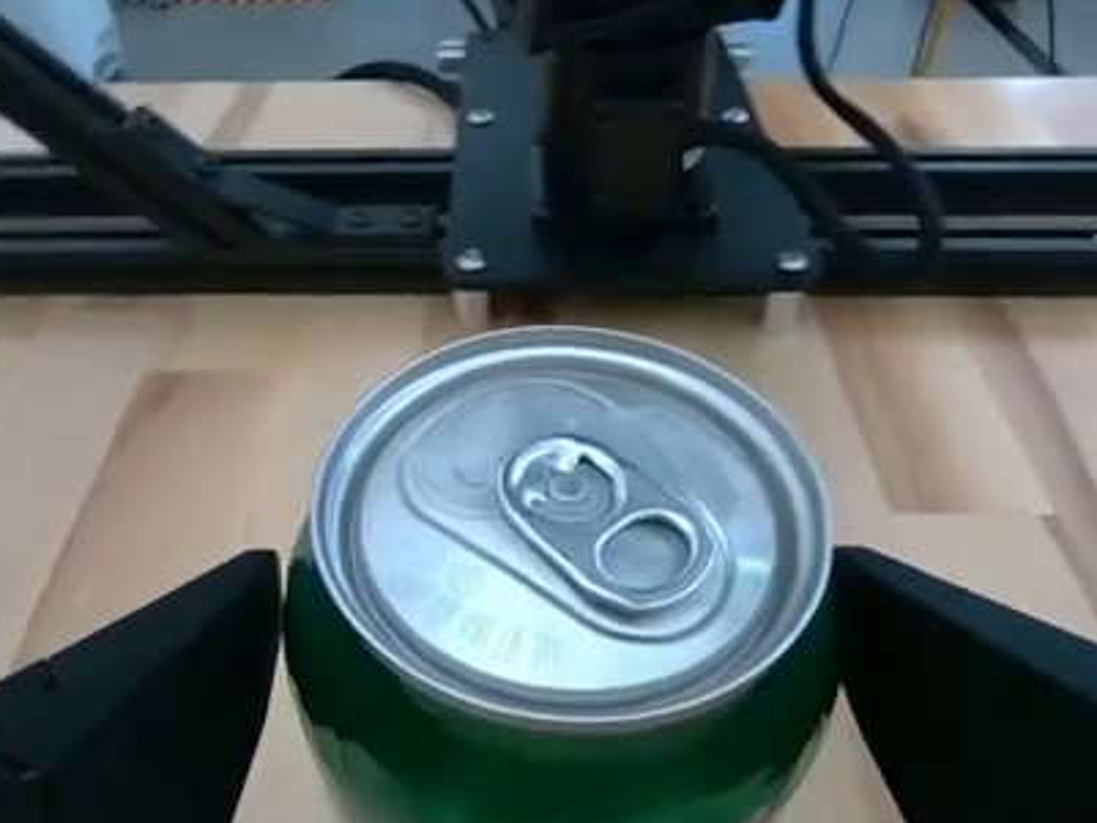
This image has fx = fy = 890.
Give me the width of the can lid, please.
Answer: roughly 2.1 in
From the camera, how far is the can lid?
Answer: roughly 3.6 in
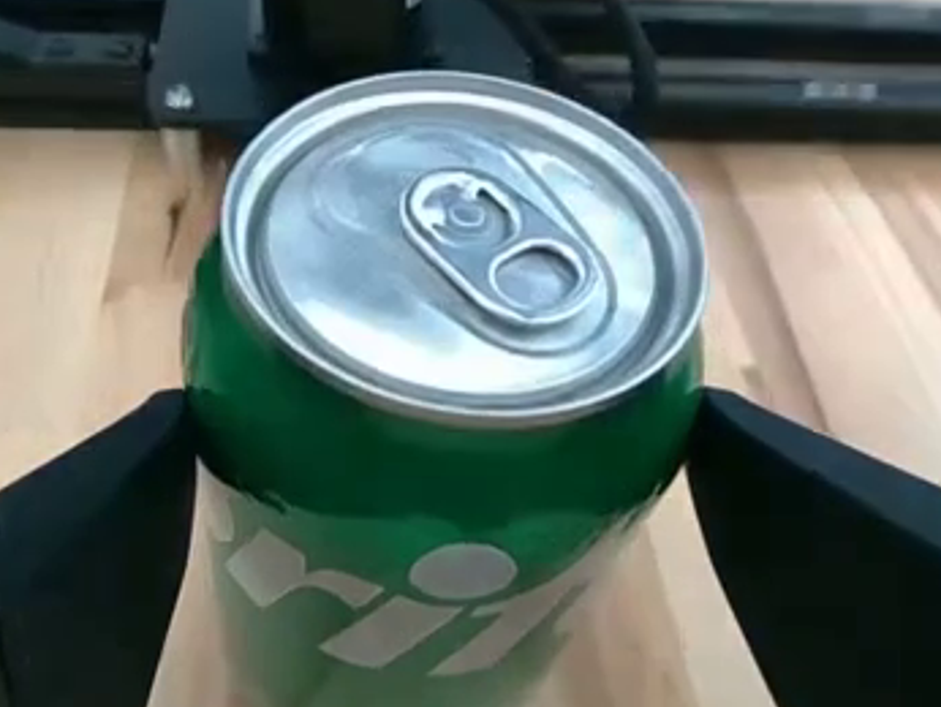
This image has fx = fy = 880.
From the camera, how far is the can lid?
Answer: roughly 3.9 in
